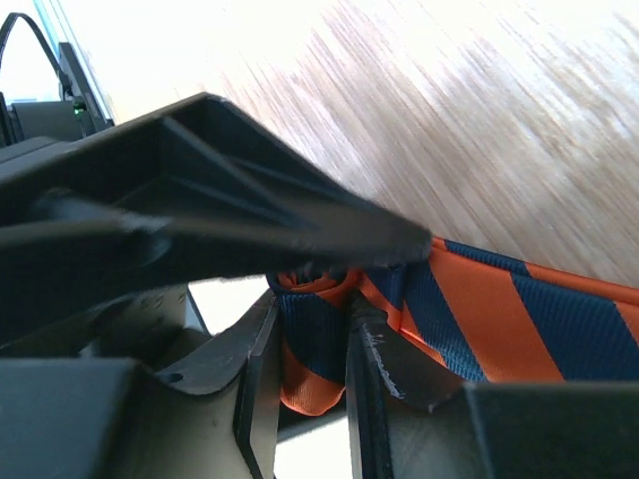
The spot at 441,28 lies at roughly 119 mm from the camera.
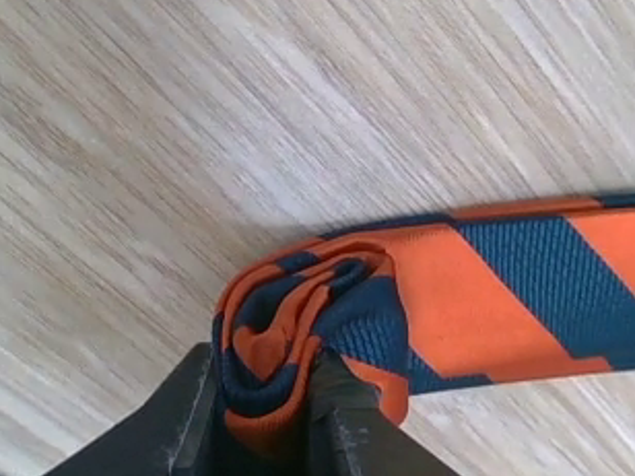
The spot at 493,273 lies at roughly 172 mm from the camera.
